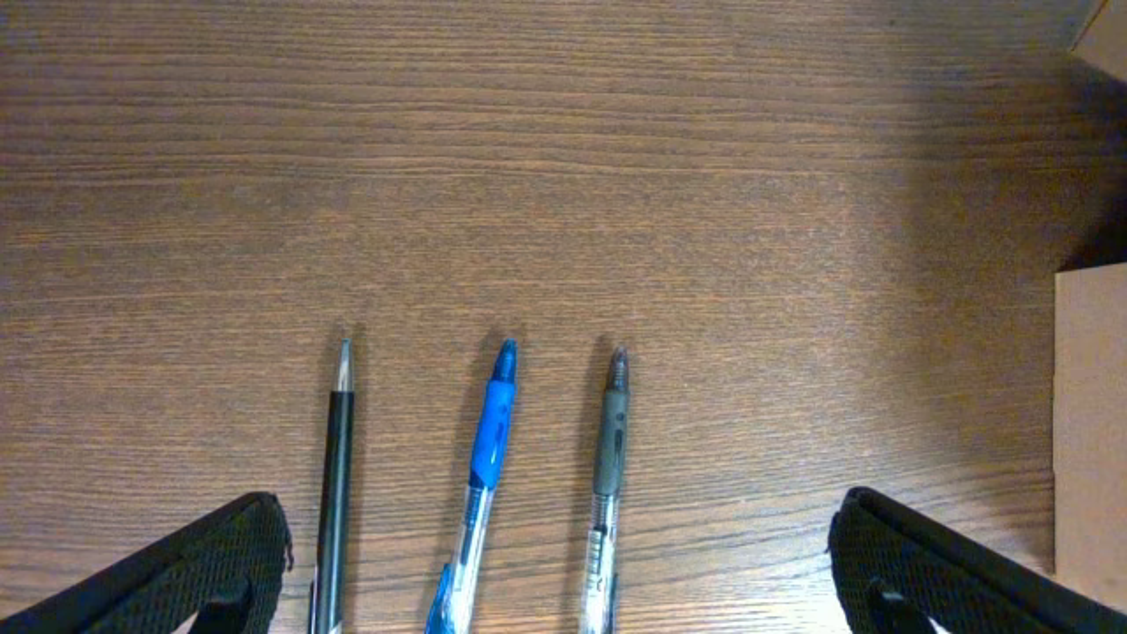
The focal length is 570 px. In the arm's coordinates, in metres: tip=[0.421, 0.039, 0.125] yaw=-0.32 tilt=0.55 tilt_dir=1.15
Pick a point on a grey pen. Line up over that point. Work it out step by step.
Grey pen: at (601, 580)
Spot straight below the gripper: (539, 432)
Offset right in the image: about 0.025 m
Offset up in the image: about -0.056 m
Image right, in the arm's axes = (cos(yaw), sin(yaw)) = (cos(-0.32), sin(-0.32)) = (0.949, -0.315)
Image up, in the arm's axes = (-sin(yaw), cos(yaw)) = (0.315, 0.949)
Move = offset right * image right + offset up * image up = 0.025 * (0.949, -0.315) + (-0.056) * (0.315, 0.949) = (0.006, -0.061) m
New position = tip + move = (0.421, 0.039) + (0.006, -0.061) = (0.427, -0.022) m
Distance to move = sqrt(0.006^2 + (-0.061)^2) = 0.061 m
Lined up to begin with (within 0.02 m)? 0.061 >= 0.02, so no
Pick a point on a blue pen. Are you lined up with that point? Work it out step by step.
Blue pen: at (451, 608)
Spot straight below the gripper: (539, 432)
Offset right in the image: about -0.033 m
Offset up in the image: about -0.066 m
Image right, in the arm's axes = (cos(yaw), sin(yaw)) = (cos(-0.32), sin(-0.32)) = (0.949, -0.315)
Image up, in the arm's axes = (-sin(yaw), cos(yaw)) = (0.315, 0.949)
Move = offset right * image right + offset up * image up = -0.033 * (0.949, -0.315) + (-0.066) * (0.315, 0.949) = (-0.052, -0.052) m
New position = tip + move = (0.421, 0.039) + (-0.052, -0.052) = (0.369, -0.013) m
Distance to move = sqrt((-0.052)^2 + (-0.052)^2) = 0.074 m
Lined up (within 0.02 m)? 0.074 >= 0.02, so no
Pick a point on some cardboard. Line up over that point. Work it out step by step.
Cardboard: at (1089, 381)
Spot straight below the gripper: (539, 432)
Offset right in the image: about 0.226 m
Offset up in the image: about 0.023 m
Image right, in the arm's axes = (cos(yaw), sin(yaw)) = (cos(-0.32), sin(-0.32)) = (0.949, -0.315)
Image up, in the arm's axes = (-sin(yaw), cos(yaw)) = (0.315, 0.949)
Move = offset right * image right + offset up * image up = 0.226 * (0.949, -0.315) + 0.023 * (0.315, 0.949) = (0.222, -0.049) m
New position = tip + move = (0.421, 0.039) + (0.222, -0.049) = (0.643, -0.010) m
Distance to move = sqrt(0.222^2 + (-0.049)^2) = 0.227 m
Lined up to begin with (within 0.02 m)? 0.227 >= 0.02, so no
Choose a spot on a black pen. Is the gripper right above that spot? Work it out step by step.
Black pen: at (326, 592)
Spot straight below the gripper: (539, 432)
Offset right in the image: about -0.079 m
Offset up in the image: about -0.059 m
Image right, in the arm's axes = (cos(yaw), sin(yaw)) = (cos(-0.32), sin(-0.32)) = (0.949, -0.315)
Image up, in the arm's axes = (-sin(yaw), cos(yaw)) = (0.315, 0.949)
Move = offset right * image right + offset up * image up = -0.079 * (0.949, -0.315) + (-0.059) * (0.315, 0.949) = (-0.094, -0.031) m
New position = tip + move = (0.421, 0.039) + (-0.094, -0.031) = (0.327, 0.008) m
Distance to move = sqrt((-0.094)^2 + (-0.031)^2) = 0.099 m
Lined up (within 0.02 m)? 0.099 >= 0.02, so no
